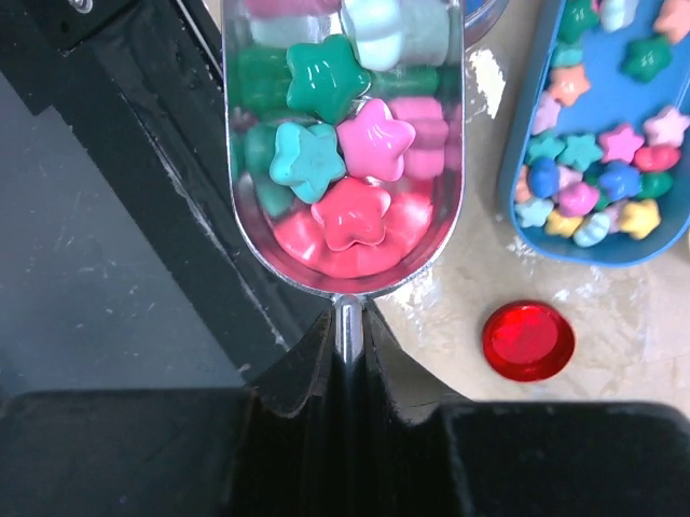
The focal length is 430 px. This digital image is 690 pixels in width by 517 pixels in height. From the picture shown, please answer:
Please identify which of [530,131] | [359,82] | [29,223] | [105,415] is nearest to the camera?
[105,415]

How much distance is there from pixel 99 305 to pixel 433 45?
13.14 inches

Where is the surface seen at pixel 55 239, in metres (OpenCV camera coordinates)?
(-0.229, -0.020, 0.323)

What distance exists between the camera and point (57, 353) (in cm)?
36.1

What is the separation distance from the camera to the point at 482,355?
32.7 cm

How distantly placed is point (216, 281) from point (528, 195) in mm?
227

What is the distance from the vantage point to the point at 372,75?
0.11 m

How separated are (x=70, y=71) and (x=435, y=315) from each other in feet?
0.99

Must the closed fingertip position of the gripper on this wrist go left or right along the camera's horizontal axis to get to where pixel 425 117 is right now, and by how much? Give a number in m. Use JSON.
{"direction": "right", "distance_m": 0.021}

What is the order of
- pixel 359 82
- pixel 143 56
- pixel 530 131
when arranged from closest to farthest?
pixel 359 82, pixel 530 131, pixel 143 56

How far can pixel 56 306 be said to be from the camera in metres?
0.34

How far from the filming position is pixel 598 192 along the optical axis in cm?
25.2

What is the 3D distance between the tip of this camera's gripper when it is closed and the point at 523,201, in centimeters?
16.8

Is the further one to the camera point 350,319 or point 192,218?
point 192,218

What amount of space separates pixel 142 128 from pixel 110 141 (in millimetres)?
27

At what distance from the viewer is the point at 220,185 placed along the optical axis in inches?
11.69

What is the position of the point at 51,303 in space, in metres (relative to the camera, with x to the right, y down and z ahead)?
(-0.247, 0.031, 0.343)

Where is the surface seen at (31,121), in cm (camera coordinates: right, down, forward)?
(-22.5, -10.1, 29.3)

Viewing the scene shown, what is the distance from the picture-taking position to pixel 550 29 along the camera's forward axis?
21.6cm

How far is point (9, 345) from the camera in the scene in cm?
36.3

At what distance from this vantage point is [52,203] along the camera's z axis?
1.025ft

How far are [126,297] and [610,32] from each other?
0.37 metres

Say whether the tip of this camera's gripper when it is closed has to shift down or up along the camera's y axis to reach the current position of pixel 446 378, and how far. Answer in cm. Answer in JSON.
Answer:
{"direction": "down", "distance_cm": 7.2}

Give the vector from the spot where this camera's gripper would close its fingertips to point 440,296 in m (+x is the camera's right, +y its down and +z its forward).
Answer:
(0.065, 0.005, 0.164)

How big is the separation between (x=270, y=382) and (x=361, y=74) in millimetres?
80

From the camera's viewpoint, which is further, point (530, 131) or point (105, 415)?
point (530, 131)
